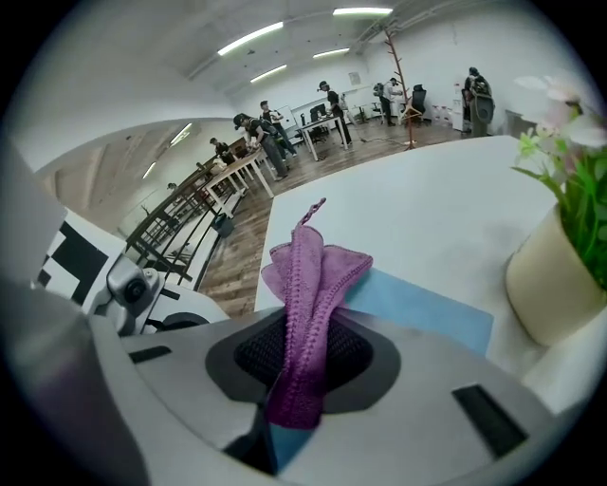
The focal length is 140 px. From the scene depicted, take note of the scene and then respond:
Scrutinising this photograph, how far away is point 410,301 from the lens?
0.100m

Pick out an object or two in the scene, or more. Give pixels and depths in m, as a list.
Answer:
- purple cloth (308, 285): 0.096 m

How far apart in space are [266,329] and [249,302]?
1.286 metres

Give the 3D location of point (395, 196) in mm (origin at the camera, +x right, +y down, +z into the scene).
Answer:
(144, -66, 204)

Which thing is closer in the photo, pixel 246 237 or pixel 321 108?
pixel 246 237

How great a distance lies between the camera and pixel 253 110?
399.7 centimetres

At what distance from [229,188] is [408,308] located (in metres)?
4.221

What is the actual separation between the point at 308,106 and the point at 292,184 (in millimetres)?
3924

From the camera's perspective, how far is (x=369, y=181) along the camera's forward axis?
25.8 cm

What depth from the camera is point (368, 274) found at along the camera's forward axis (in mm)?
132

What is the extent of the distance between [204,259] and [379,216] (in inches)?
90.45

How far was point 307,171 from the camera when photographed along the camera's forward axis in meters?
2.750

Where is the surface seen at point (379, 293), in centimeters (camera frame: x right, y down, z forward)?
(6.7, 5.0, 11.6)

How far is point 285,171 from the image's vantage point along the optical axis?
2.932 metres

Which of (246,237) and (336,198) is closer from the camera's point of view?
(336,198)

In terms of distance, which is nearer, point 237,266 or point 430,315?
point 430,315

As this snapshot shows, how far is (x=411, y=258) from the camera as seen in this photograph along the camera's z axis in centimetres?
13.4

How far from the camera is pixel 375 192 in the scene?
0.230 m
